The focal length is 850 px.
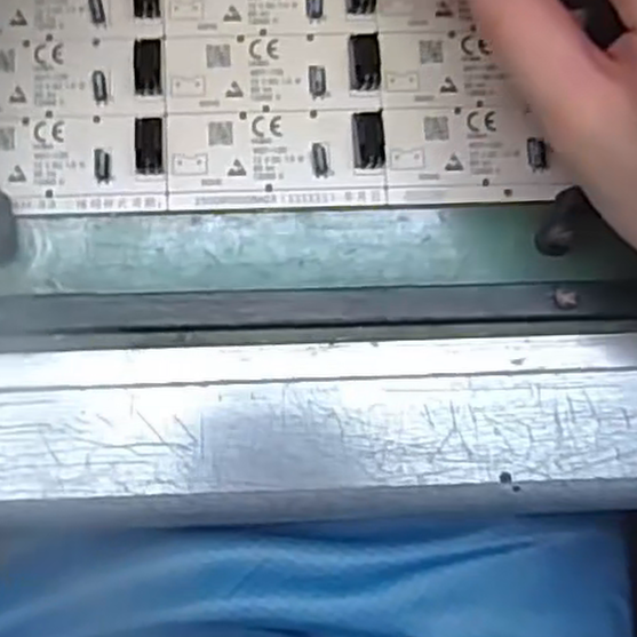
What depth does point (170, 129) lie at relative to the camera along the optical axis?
0.25m

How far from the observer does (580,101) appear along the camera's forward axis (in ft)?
0.66

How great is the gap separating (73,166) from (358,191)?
8.6 centimetres

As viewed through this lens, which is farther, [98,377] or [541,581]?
[541,581]

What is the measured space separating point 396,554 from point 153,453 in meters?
0.24

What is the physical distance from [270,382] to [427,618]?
0.26 m

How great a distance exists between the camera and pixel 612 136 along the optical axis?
19.8 cm

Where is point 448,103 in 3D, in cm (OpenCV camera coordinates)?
(4.0, -6.6, 25.9)

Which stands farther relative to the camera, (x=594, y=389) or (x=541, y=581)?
(x=541, y=581)

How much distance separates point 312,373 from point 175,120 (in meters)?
0.09

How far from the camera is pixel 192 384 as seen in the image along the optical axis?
0.776 ft

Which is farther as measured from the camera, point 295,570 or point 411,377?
point 295,570

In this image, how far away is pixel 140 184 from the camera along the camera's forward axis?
0.807 ft

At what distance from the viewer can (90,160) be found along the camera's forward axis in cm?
24.4

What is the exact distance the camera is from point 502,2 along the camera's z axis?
0.21 metres

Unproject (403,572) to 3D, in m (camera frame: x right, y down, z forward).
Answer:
(0.042, 0.128, 0.456)

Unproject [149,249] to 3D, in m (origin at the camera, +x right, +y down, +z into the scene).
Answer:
(-0.050, -0.020, 0.246)

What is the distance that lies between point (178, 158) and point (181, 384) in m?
0.07

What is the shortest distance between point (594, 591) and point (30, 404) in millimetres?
342

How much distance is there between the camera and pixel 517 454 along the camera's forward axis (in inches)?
9.71

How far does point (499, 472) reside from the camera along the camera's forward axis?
246 mm
